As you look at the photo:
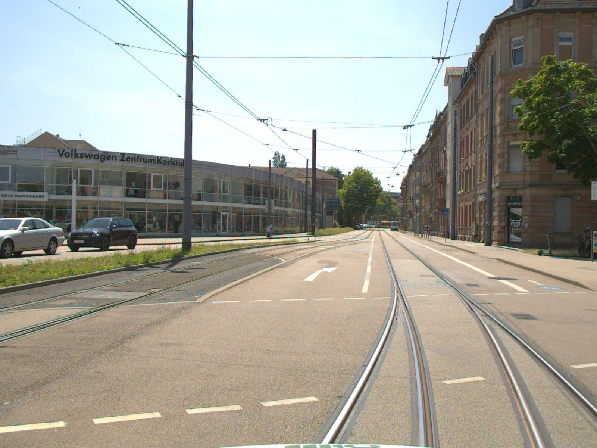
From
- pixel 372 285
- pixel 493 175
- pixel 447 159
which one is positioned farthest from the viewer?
pixel 447 159

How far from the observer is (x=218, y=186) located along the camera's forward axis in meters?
62.5

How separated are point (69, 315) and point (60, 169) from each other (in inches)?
1900

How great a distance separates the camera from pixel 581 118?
3276 cm

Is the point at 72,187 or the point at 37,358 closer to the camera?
the point at 37,358

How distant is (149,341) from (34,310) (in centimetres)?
328

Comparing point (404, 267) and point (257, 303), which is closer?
point (257, 303)

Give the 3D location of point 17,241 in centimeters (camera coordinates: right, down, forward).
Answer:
(-1081, 63, 2318)

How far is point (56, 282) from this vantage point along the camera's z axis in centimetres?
1348

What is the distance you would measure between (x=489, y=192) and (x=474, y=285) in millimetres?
27628

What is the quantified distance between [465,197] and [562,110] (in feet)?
83.6

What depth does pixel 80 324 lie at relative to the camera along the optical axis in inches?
344

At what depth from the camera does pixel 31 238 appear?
2401cm

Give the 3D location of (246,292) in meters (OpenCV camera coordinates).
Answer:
(-1.11, 1.40, 12.93)

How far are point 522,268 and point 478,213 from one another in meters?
28.7

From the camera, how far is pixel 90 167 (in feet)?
178

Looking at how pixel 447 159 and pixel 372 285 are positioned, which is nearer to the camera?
pixel 372 285

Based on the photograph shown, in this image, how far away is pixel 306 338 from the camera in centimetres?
829

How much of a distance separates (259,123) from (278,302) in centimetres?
1546

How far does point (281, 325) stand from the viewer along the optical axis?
9.20 m

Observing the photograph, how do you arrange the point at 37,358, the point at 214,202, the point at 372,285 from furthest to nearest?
1. the point at 214,202
2. the point at 372,285
3. the point at 37,358

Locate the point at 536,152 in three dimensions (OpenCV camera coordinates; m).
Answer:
(13.68, -3.91, 34.56)

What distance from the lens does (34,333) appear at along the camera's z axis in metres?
8.14
